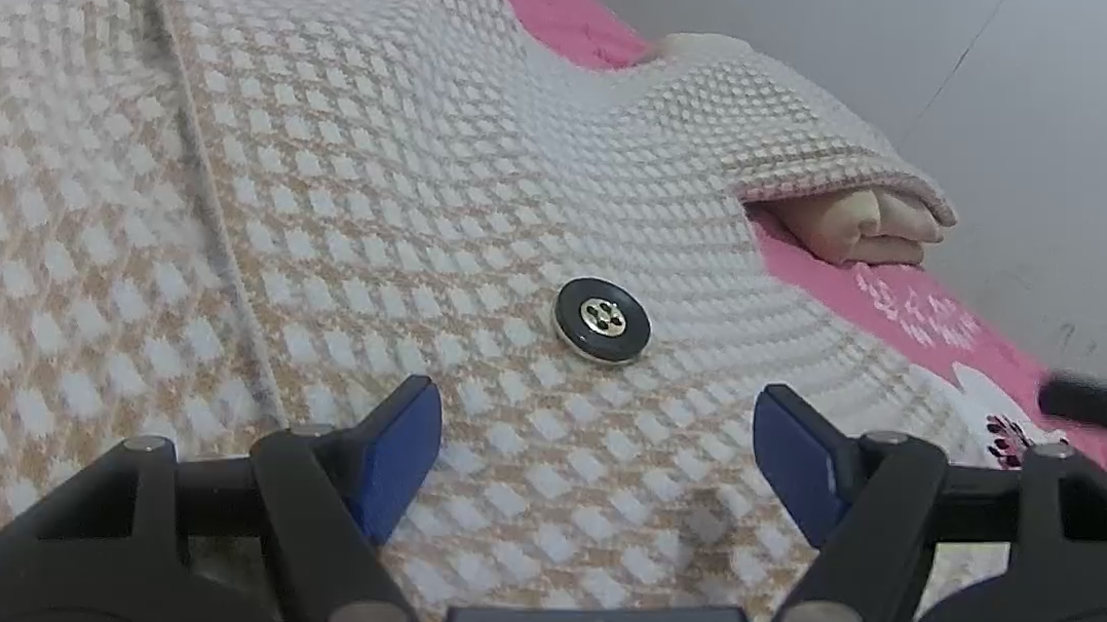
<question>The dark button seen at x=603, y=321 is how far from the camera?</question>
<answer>20 centimetres.</answer>
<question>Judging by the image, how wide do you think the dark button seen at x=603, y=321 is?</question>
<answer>3 centimetres.</answer>
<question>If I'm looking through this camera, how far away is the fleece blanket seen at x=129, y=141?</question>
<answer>17 centimetres.</answer>
